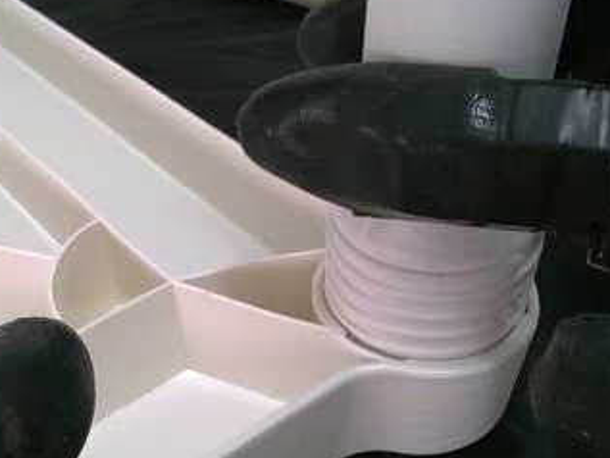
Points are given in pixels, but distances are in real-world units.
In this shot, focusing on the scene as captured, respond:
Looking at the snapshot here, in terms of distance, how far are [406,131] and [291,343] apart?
2.58 inches

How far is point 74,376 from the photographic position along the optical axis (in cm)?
9.3

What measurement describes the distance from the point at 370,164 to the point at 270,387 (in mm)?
71

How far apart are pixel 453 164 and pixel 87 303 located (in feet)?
0.367

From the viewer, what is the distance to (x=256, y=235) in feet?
0.755

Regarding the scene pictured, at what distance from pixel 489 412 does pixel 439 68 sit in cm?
8.8

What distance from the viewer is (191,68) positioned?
1.118 feet

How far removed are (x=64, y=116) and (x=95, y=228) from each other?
0.103m

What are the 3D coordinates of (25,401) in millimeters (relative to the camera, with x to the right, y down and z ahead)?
(-30, 18, 80)

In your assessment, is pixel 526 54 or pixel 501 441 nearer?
pixel 526 54

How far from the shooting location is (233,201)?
235 millimetres

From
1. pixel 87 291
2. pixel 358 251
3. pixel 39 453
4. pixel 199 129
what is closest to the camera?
pixel 39 453

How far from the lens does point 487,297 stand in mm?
164

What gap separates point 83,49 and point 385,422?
0.185 meters

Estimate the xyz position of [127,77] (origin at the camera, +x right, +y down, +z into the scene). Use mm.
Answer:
(-60, -51, 268)

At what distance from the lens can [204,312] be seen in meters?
0.181

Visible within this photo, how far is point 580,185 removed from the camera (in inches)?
4.98

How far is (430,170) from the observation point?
0.131 m

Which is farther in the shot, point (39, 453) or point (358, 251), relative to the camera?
point (358, 251)

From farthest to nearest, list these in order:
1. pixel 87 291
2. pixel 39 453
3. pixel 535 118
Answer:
1. pixel 87 291
2. pixel 535 118
3. pixel 39 453

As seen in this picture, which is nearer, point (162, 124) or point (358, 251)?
point (358, 251)

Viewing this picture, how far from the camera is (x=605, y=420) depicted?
85 millimetres

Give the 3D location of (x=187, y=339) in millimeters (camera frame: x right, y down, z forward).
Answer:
(-28, 27, 185)
